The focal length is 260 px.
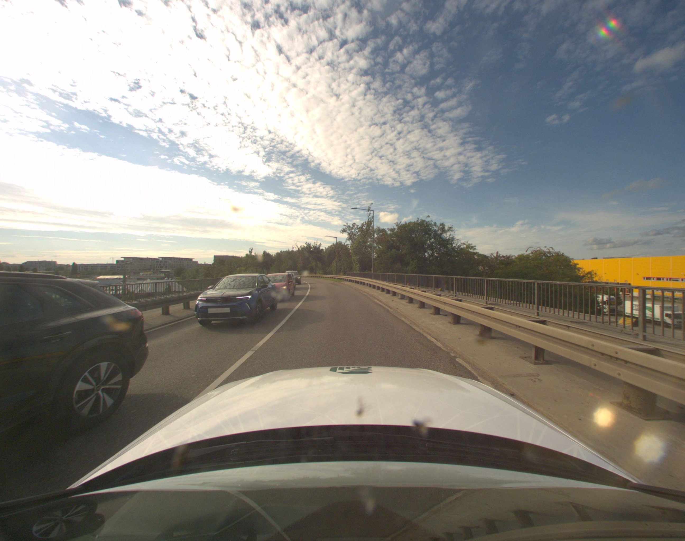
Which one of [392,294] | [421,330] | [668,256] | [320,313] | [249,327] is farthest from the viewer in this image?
[668,256]

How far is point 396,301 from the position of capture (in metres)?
11.0

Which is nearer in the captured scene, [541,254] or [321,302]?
[321,302]

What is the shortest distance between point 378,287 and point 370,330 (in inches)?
425

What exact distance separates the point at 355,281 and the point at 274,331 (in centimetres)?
1987

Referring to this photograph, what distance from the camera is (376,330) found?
6.35 metres

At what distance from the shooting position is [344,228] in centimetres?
4415

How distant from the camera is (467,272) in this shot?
29.8 m

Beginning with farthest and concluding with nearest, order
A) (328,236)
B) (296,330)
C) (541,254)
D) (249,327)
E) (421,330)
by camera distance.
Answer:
(328,236), (541,254), (249,327), (296,330), (421,330)

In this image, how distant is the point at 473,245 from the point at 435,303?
42599 millimetres

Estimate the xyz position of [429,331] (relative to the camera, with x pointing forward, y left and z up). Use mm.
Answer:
(5844, -1882, -1396)

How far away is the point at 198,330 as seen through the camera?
7011mm

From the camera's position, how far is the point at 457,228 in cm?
3236

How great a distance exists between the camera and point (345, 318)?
25.9 ft

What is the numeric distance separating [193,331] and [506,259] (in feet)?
132

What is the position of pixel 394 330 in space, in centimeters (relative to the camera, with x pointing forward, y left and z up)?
(624, -115, -148)

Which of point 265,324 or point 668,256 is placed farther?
point 668,256

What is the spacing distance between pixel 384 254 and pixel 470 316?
26.8 meters

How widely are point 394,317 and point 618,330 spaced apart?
494cm

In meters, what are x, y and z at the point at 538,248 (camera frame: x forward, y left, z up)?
(38.48, -28.67, 2.97)

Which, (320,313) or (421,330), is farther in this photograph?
(320,313)

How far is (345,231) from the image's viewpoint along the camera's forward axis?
142 ft

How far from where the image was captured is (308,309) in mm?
9942
